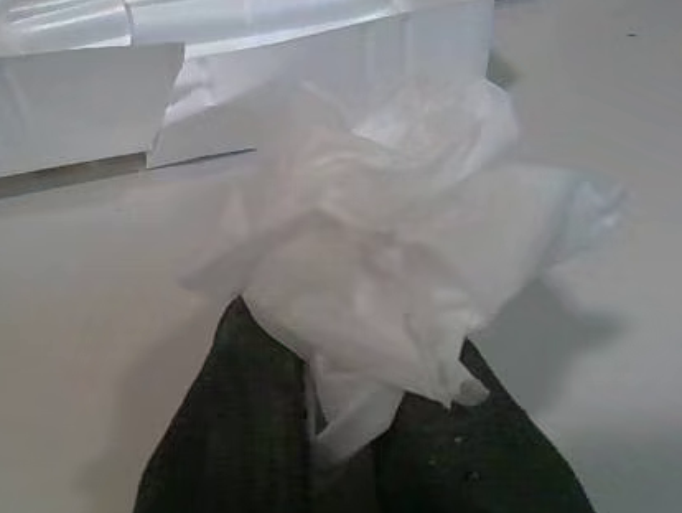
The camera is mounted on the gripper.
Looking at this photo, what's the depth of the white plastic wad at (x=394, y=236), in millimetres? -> 85 millimetres
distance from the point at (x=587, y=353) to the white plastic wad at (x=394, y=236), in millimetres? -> 38 millimetres
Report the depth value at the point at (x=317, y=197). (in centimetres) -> 9.3 centimetres
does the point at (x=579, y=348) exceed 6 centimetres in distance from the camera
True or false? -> true
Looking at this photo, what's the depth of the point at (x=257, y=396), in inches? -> 2.7 inches
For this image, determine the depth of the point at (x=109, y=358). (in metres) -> 0.111 metres
